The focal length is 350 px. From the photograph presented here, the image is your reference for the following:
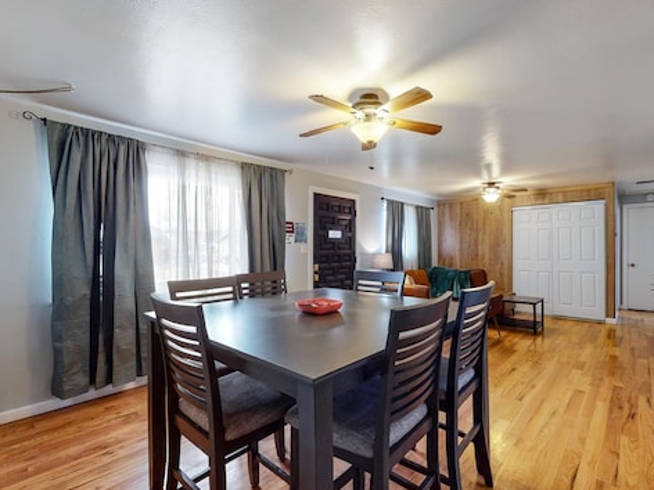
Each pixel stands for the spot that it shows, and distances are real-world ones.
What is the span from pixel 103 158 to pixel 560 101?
346 centimetres

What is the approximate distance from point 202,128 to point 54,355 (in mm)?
2077

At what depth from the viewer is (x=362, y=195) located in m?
5.49

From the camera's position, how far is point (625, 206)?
6.31m

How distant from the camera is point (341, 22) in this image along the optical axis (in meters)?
1.59

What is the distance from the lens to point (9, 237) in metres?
2.59

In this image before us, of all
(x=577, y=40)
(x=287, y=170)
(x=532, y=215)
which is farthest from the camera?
(x=532, y=215)

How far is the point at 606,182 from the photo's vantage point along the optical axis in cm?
517

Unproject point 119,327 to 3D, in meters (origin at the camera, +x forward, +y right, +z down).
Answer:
(2.91, -1.64, 0.66)

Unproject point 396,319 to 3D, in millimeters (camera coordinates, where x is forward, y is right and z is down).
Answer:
(1085, 222, 232)

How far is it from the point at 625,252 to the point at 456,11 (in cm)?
709

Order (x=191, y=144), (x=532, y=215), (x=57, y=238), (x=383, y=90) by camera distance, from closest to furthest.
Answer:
(x=383, y=90), (x=57, y=238), (x=191, y=144), (x=532, y=215)

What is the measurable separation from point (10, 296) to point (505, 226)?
672 cm

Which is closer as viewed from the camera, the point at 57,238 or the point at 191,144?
the point at 57,238

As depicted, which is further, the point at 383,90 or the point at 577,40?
the point at 383,90

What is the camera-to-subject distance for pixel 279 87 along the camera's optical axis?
2.28 m

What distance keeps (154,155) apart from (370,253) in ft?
11.2

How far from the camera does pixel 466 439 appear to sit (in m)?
1.59

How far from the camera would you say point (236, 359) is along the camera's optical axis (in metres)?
1.23

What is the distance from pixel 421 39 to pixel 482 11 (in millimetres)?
295

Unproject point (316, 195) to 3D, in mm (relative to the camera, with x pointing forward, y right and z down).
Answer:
(4729, -120, -657)

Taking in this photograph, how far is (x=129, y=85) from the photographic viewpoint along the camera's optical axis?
2.30m
